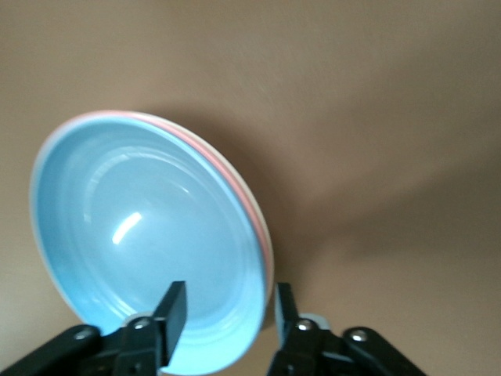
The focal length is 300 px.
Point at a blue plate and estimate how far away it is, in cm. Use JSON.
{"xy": [135, 215], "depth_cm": 23.2}
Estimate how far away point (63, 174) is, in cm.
23.0
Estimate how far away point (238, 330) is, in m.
0.218
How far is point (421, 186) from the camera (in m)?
0.179
